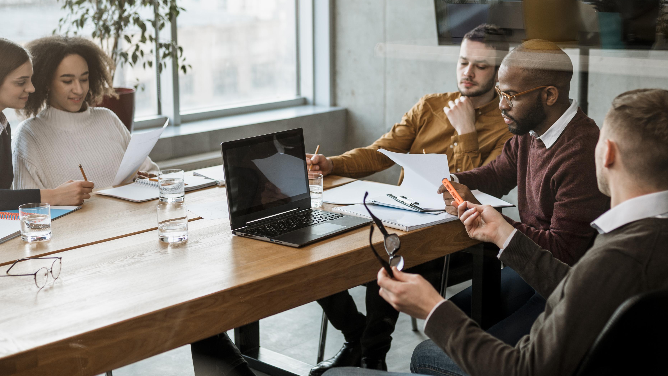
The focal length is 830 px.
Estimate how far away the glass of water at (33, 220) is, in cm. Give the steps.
Edge pixels: (35, 202), (35, 241)
Actual size ≈ 9.6 cm
Size in the image = 241 − 202 = 39 px
Depth = focal length × actual size ÷ size in the image = 830 × 9.6 ÷ 39 = 204.3 cm
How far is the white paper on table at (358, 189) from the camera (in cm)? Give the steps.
Edge pixels: (322, 200), (400, 187)
Actual size ≈ 24.2 cm
Size in the image = √((400 − 322)² + (200 − 187)²) = 79 px
Depth = focal length × actual size ÷ size in the image = 830 × 24.2 ÷ 79 = 254.3 cm
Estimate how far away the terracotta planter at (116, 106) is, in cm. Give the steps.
Edge pixels: (128, 88), (128, 131)
Actual size ≈ 20.0 cm
Size in the image = 131 − 88 = 43 px
Depth = focal length × actual size ÷ size in the image = 830 × 20.0 ÷ 43 = 386.0 cm
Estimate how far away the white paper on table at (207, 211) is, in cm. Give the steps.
Edge pixels: (187, 209), (227, 204)
Actual size ≈ 11.9 cm
Size in the image = √((227 − 187)² + (209 − 204)²) = 40 px
Depth = focal length × actual size ÷ size in the image = 830 × 11.9 ÷ 40 = 246.9 cm
